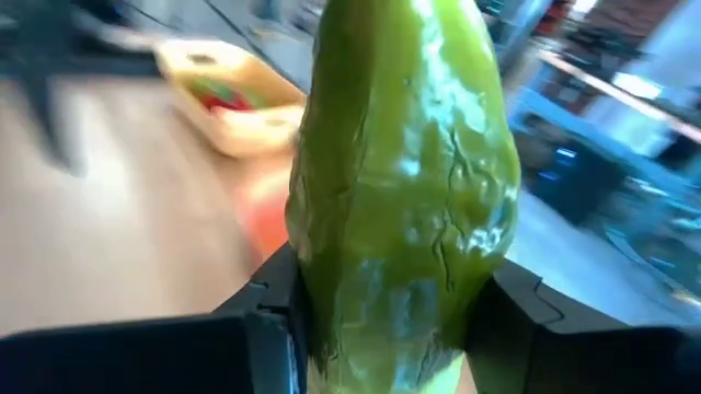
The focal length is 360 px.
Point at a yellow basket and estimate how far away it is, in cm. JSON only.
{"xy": [244, 132], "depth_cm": 46.9}
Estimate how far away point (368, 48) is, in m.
0.064
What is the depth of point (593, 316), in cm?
6.1
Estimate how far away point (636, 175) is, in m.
2.507
